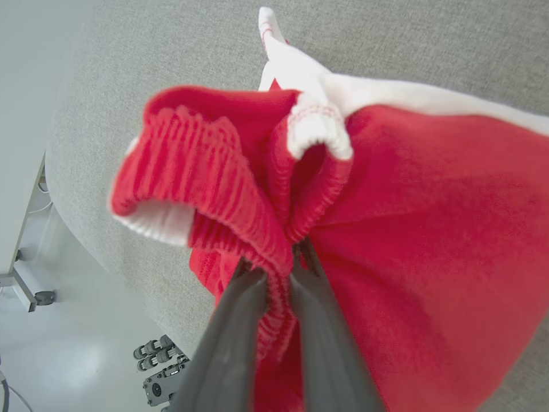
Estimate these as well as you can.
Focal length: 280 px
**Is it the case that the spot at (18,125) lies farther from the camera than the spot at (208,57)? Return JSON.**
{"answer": true}

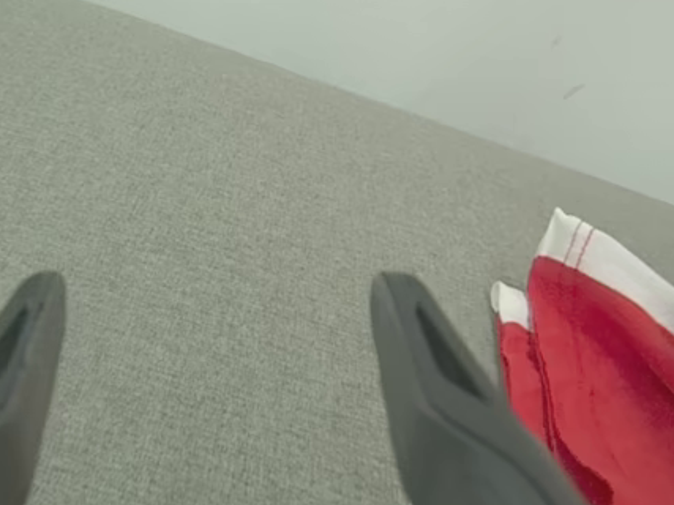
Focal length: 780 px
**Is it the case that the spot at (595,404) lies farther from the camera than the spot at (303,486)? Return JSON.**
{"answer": true}

